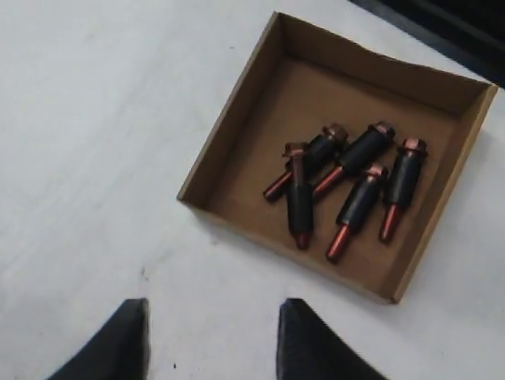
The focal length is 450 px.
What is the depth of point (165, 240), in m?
0.344
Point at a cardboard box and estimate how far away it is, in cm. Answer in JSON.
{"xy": [307, 78], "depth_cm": 34.3}
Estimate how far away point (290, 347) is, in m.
0.102
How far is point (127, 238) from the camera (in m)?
0.350
